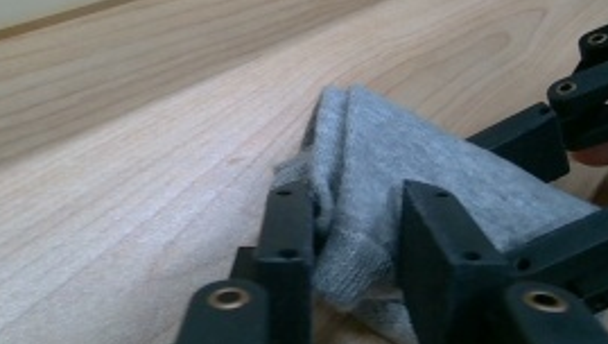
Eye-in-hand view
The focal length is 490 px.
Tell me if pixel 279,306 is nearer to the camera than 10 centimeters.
Yes
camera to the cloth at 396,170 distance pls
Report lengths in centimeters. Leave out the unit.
10
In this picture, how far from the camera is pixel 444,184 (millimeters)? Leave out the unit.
100
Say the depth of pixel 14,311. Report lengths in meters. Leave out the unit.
0.10
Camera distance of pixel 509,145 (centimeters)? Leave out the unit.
13
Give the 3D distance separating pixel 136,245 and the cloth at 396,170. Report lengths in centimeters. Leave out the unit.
6
